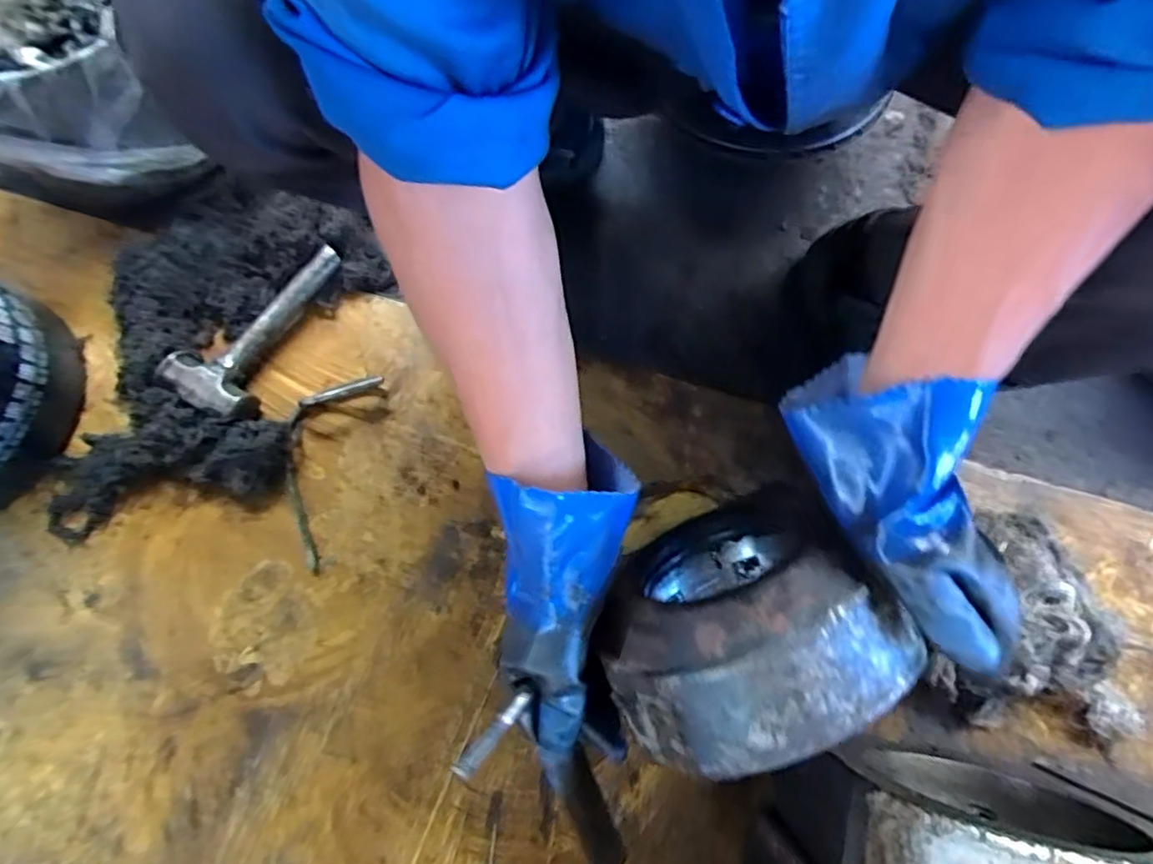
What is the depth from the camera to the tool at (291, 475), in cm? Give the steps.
Opposite edges: (382, 376), (311, 572)
Real span across the line of sight ≈ 21.2 cm
Span in the image = √((382 - 311)² + (572 - 376)²) = 208 px
Focal length ≈ 630 px
Depth = focal length × real span / span in the image = 630 × 21.2 / 208 = 64.2 cm
